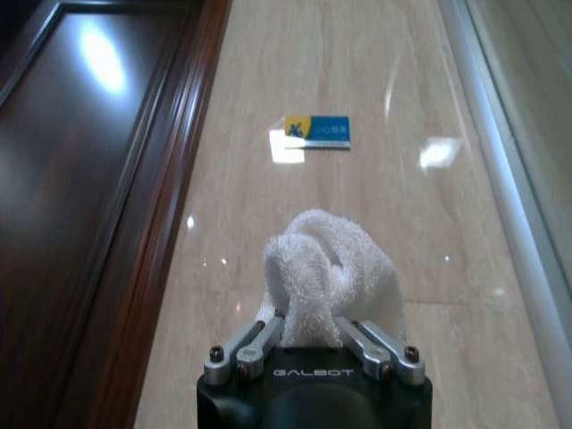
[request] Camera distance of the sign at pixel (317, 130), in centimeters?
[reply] I'd say 54.9 cm.
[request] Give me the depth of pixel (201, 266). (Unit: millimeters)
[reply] 441 mm.
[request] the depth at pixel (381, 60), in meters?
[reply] Close to 0.625 m.
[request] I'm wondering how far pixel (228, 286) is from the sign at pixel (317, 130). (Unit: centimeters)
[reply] About 27.8 cm.
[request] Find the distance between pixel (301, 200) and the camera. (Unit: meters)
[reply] Its depth is about 0.486 m.
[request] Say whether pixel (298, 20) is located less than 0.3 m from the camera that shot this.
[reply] No
